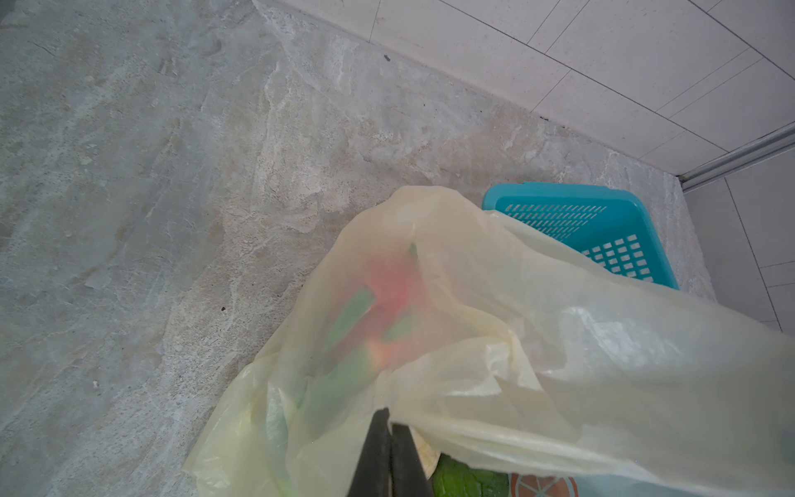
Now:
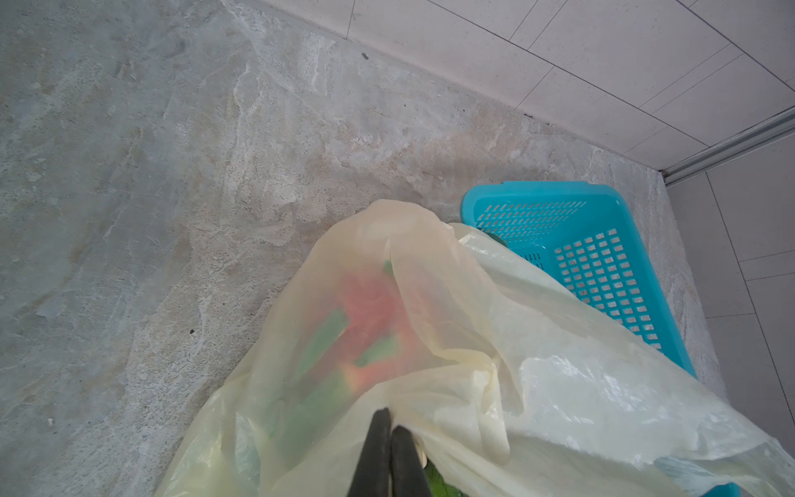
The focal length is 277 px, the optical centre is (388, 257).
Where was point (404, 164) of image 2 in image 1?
[423, 161]
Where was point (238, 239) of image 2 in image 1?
[267, 225]
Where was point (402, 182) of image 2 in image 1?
[420, 178]
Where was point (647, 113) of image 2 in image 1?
[664, 117]
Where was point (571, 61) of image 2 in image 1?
[587, 65]
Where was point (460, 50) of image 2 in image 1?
[478, 53]
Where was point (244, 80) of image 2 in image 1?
[275, 77]
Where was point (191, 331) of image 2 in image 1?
[223, 308]
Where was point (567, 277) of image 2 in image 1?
hidden
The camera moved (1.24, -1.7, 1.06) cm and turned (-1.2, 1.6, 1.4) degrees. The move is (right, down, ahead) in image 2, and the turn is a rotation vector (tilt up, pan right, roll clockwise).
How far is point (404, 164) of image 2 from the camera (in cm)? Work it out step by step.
Same point in image 1: (423, 161)
Lens distortion: small
Corrected for the turn = (423, 161) rotated by (1.2, -1.6, -1.4) degrees = (413, 154)
Parallax in y = 154 - 164 = -10 px
Pixels from centre = 154 - 257 = -103 px
Depth = (focal length × move down - pixels from centre × move ahead) / parallax = (277 × (-1.7) - (-103) × 1.06) / (-10) = (-470.9 - (-109.18)) / (-10) = -361.72 / (-10) = 36.2 cm
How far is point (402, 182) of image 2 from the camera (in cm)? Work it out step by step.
Same point in image 1: (420, 178)
Lens distortion: small
Corrected for the turn = (420, 178) rotated by (1.2, -1.6, -1.4) degrees = (410, 171)
Parallax in y = 171 - 182 = -11 px
Pixels from centre = 171 - 257 = -86 px
Depth = (focal length × move down - pixels from centre × move ahead) / parallax = (277 × (-1.7) - (-86) × 1.06) / (-11) = (-470.9 - (-91.16)) / (-11) = -379.74 / (-11) = 34.5 cm
